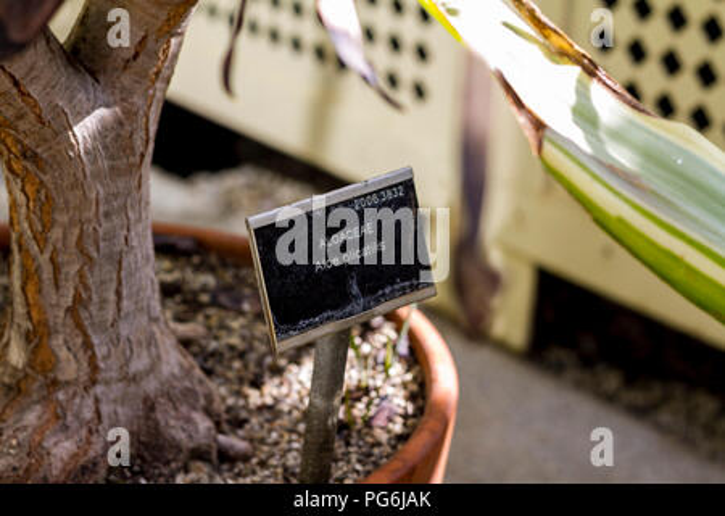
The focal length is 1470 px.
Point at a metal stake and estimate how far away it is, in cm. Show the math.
Position in the image: (324, 407)
Opposite edges: (313, 482), (335, 332)
Span in the image = sqrt((335 - 313)^2 + (482 - 332)^2) = 152 px
Real span ≈ 7.6 cm
Distance from the camera = focal length * real span / span in the image = 1470 * 7.6 / 152 = 73.5 cm
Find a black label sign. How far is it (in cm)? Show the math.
Position in the image: (340, 258)
Opposite edges: (263, 300), (419, 215)
Span in the image = sqrt((419 - 263)^2 + (300 - 215)^2) = 178 px
Real span ≈ 8.4 cm
Distance from the camera = focal length * real span / span in the image = 1470 * 8.4 / 178 = 69.4 cm
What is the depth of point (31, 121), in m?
0.66
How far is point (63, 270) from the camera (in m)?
0.73
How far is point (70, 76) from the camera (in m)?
0.67
